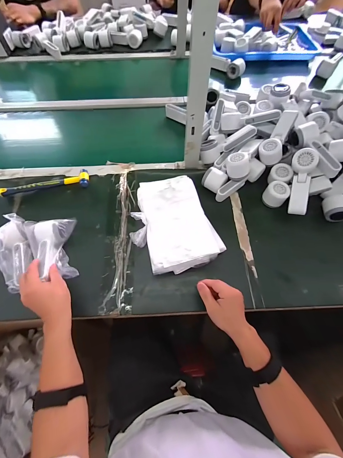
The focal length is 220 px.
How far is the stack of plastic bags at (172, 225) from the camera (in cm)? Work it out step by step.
Endpoints: (144, 182), (189, 269)
True size ≈ 24.3 cm
Apparent size = √((189 - 144)² + (269 - 182)²) = 98 px
Depth = focal length · true size / apparent size = 220 · 24.3 / 98 = 54.6 cm
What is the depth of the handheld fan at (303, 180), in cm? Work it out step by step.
Endpoints: (308, 147), (292, 214)
True size ≈ 18.0 cm
Apparent size = √((308 - 292)² + (214 - 147)²) = 69 px
Depth = focal length · true size / apparent size = 220 · 18.0 / 69 = 57.4 cm
